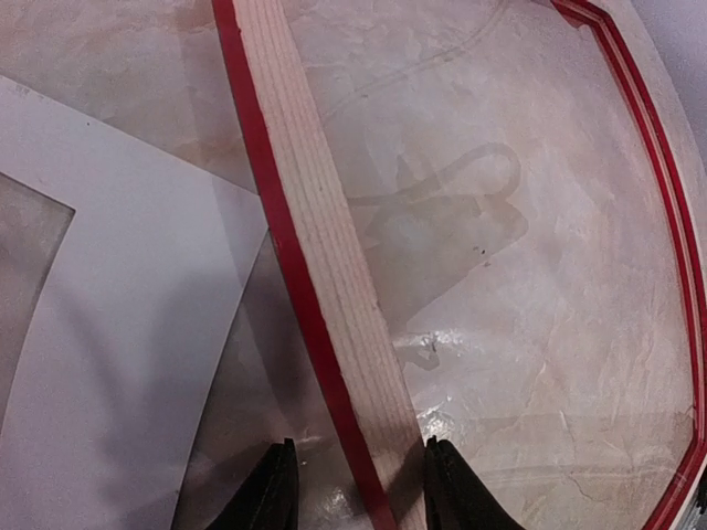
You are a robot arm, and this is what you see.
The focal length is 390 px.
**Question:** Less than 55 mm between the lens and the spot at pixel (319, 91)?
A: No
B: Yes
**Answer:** A

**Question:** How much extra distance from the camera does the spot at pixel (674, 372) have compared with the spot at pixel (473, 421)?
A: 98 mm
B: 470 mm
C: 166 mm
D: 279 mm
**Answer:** A

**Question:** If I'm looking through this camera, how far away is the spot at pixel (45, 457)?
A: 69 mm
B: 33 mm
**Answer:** A

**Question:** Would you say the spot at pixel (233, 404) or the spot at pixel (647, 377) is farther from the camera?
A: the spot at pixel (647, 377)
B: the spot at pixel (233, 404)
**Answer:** A

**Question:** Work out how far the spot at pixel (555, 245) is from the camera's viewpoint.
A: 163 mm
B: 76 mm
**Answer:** A

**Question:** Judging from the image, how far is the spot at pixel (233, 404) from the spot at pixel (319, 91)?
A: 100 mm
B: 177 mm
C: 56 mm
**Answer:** A

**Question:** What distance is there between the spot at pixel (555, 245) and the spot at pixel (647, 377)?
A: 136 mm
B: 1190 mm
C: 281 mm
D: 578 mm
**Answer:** A

